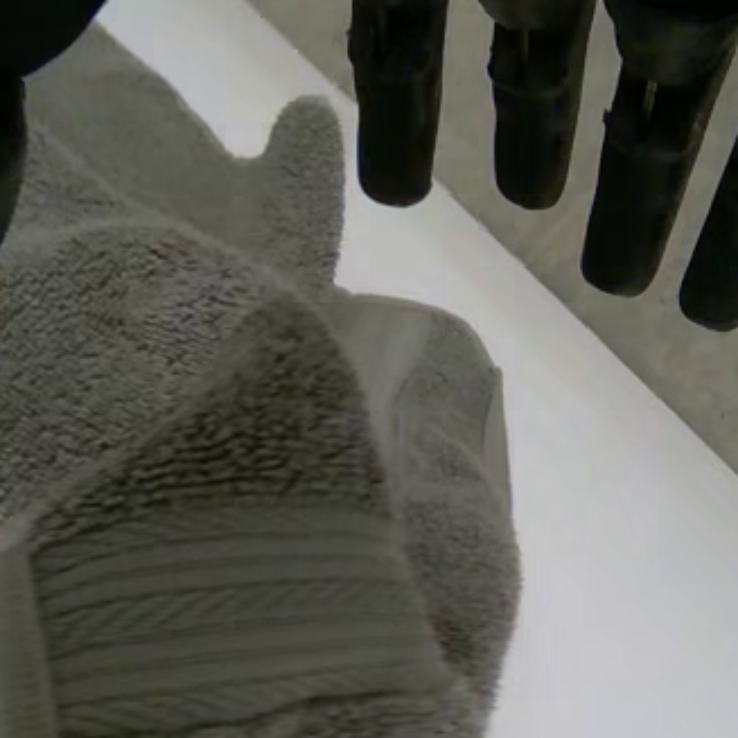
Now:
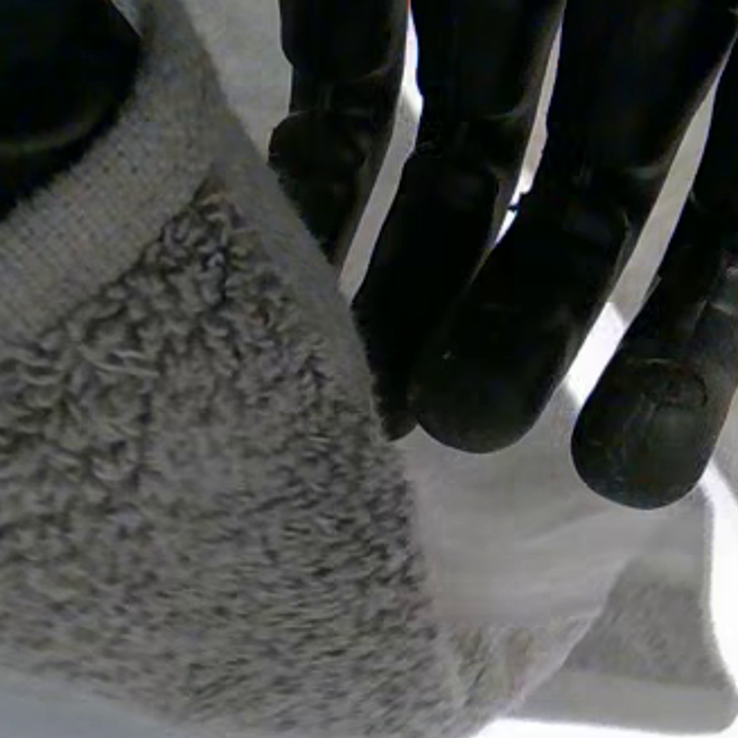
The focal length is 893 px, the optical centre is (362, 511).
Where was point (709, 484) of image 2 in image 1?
[680, 434]
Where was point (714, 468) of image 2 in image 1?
[679, 419]
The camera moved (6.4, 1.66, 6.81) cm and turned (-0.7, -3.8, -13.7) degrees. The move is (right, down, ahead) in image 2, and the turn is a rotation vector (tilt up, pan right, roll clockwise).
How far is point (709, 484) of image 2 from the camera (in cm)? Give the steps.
Match in image 1: (680, 434)
Lens distortion: small
With the camera's turn undone = (680, 434) rotated by (0.7, 3.8, 13.7) degrees = (759, 508)
Shift in x = 759 - 709 = 50 px
Pixels from centre = 759 - 362 = 397 px
Depth = (focal length · move right - pixels from centre · move ahead) / shift = (893 · 6.4 - 397 · 6.81) / 50 = (5715.2 - 2703.57) / 50 = 3011.63 / 50 = 60.2 cm
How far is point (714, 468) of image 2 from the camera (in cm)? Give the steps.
Match in image 1: (679, 419)
Lens distortion: small
With the camera's turn undone = (679, 419) rotated by (0.7, 3.8, 13.7) degrees = (762, 493)
Shift in x = 762 - 714 = 48 px
Pixels from centre = 762 - 362 = 400 px
Depth = (focal length · move right - pixels from centre · move ahead) / shift = (893 · 6.4 - 400 · 6.81) / 48 = (5715.2 - 2724) / 48 = 2991.2 / 48 = 62.3 cm
